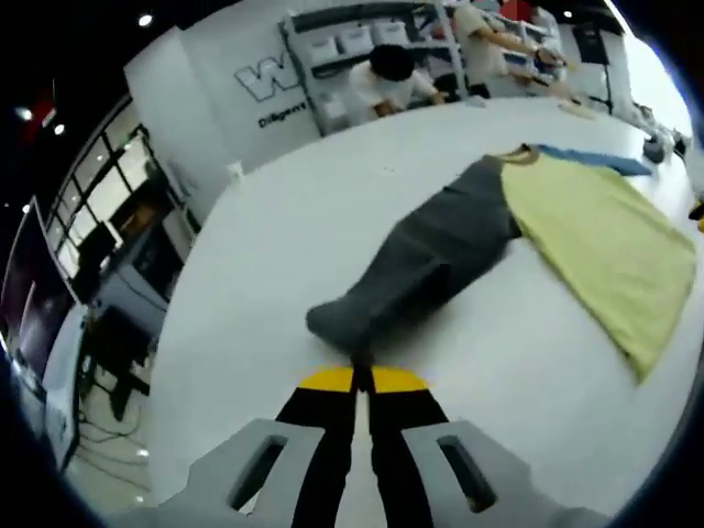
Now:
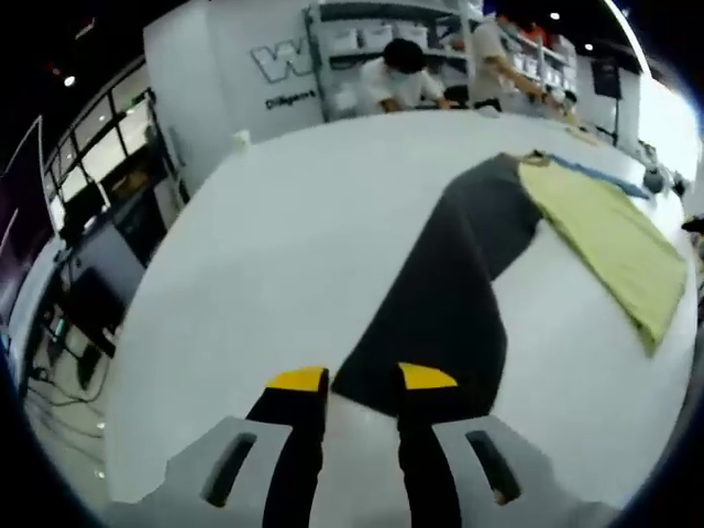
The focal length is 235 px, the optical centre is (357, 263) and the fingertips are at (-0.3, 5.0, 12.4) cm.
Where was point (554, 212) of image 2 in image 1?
[534, 229]
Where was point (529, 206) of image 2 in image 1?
[510, 224]
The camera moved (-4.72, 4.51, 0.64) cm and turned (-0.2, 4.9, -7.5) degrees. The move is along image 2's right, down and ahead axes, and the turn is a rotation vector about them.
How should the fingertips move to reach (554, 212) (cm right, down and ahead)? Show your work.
Match in image 1: (534, 229)
Lens distortion: too large to triangulate
Depth by eye ≈ 19.6 cm
Right of the camera ≈ 23.1 cm
Down from the camera ≈ -6.0 cm
From the fingertips = (right, down, depth) - fingertips = (23.1, -6.0, 19.6) - (-0.3, 5.0, 12.4) = (23.4, -11.0, 7.2) cm
If I closed now, would that point be between the fingertips? no
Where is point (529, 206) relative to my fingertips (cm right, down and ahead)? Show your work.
Match in image 1: (510, 224)
Lens distortion: too large to triangulate
Depth by eye ≈ 21.1 cm
Right of the camera ≈ 19.9 cm
Down from the camera ≈ -6.7 cm
From the fingertips = (right, down, depth) - fingertips = (19.9, -6.7, 21.1) - (-0.3, 5.0, 12.4) = (20.2, -11.7, 8.7) cm
If I closed now, would that point be between the fingertips? no
